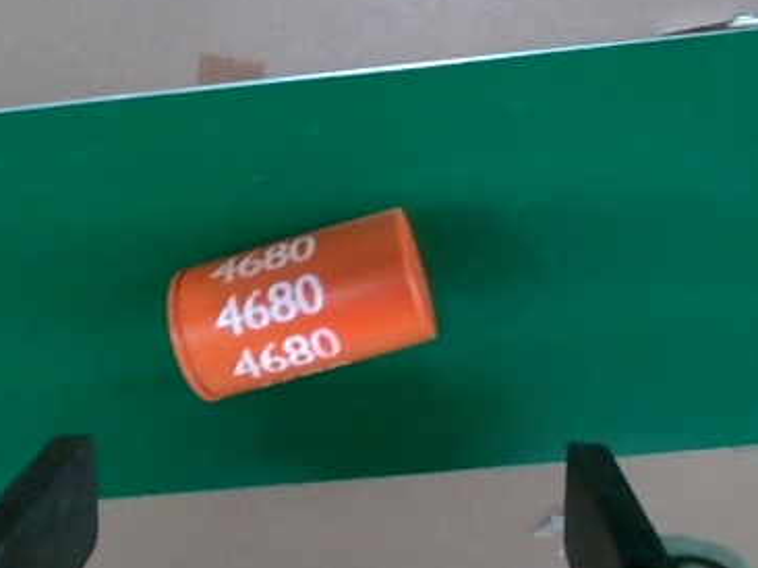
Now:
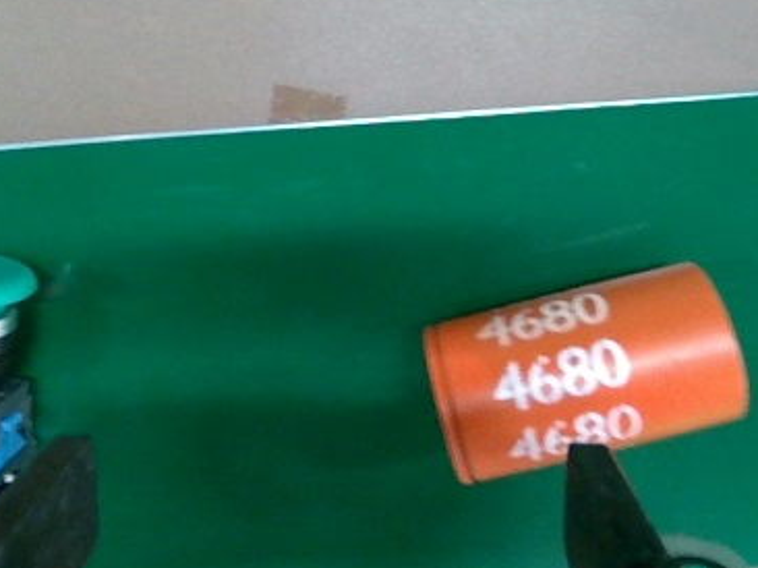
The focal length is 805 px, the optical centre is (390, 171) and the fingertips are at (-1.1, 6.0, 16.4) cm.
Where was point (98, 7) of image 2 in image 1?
out of view
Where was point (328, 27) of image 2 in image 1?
[245, 1]
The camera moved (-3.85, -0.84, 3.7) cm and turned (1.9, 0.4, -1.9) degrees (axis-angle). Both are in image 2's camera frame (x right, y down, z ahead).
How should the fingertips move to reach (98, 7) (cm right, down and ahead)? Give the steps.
Same point in image 1: out of view, so can't triangulate
Depth by eye ≈ 31.5 cm
Right of the camera = (x − centre x) × depth ÷ focal length = (98 − 390) × 31.5 ÷ 805 = -11.4 cm
Down from the camera = (y − centre y) × depth ÷ focal length = (7 − 171) × 31.5 ÷ 805 = -6.4 cm
From the fingertips = (right, down, depth) − fingertips = (-11.4, -6.4, 31.5) − (-1.1, 6.0, 16.4) = (-10.3, -12.4, 15.1) cm
Between the fingers? no
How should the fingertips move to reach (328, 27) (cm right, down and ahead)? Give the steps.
Same point in image 1: (245, 1)
Lens distortion: small
Corrected for the turn = (245, 1) rotated by (-1.9, -0.4, 1.9) degrees = (245, 24)
Shift in x = 245 − 328 = -83 px
Pixels from centre = 245 − 390 = -145 px
Depth = (focal length × move right − pixels from centre × move ahead) ÷ shift = (805 × (-3.85) − (-145) × 3.7) ÷ (-83) = (-3099.25 − (-536.5)) ÷ (-83) = -2562.75 ÷ (-83) = 30.9 cm
Right of the camera = (x − centre x) × depth ÷ focal length = (328 − 390) × 30.9 ÷ 805 = -2.4 cm
Down from the camera = (y − centre y) × depth ÷ focal length = (27 − 171) × 30.9 ÷ 805 = -5.5 cm
From the fingertips = (right, down, depth) − fingertips = (-2.4, -5.5, 30.9) − (-1.1, 6.0, 16.4) = (-1.3, -11.5, 14.5) cm
Between the fingers? no
